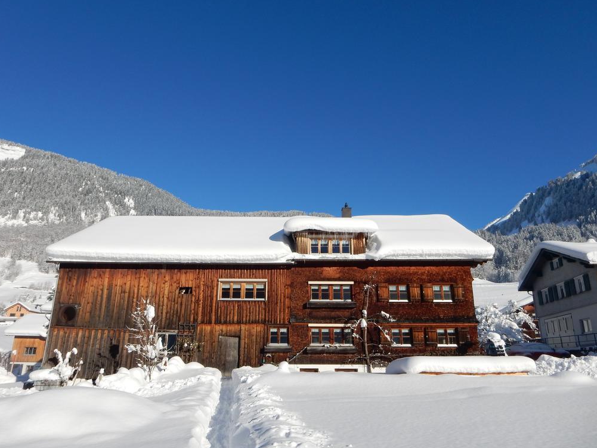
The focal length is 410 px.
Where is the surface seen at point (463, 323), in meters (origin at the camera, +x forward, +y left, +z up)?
(26.15, -10.46, -6.32)

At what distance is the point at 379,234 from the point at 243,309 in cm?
1064

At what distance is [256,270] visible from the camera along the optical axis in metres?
26.5

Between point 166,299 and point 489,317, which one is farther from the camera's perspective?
point 489,317

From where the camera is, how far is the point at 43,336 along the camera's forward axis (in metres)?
48.6

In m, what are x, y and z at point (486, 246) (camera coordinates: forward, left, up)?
(26.36, -12.02, -1.46)

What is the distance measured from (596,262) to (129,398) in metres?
31.5

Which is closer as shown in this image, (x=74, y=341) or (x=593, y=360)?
(x=593, y=360)

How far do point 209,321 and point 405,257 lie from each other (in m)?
13.0

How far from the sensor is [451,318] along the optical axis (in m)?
26.1

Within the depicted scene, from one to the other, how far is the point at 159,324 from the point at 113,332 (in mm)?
2876

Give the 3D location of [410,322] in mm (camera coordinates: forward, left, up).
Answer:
(26069, -7043, -6229)

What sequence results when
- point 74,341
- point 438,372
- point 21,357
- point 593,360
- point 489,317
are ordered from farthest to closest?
1. point 21,357
2. point 489,317
3. point 74,341
4. point 593,360
5. point 438,372

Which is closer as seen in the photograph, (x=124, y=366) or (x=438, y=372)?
(x=438, y=372)

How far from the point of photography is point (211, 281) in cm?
2621

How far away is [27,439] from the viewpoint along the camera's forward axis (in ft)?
23.8

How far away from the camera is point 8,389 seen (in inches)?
747

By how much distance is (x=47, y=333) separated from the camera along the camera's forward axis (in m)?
25.3

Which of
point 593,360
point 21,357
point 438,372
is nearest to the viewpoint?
point 438,372

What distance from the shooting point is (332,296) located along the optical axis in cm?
2656

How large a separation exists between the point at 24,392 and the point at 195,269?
11.1 metres

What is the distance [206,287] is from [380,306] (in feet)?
36.5

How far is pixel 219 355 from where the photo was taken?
2526 centimetres
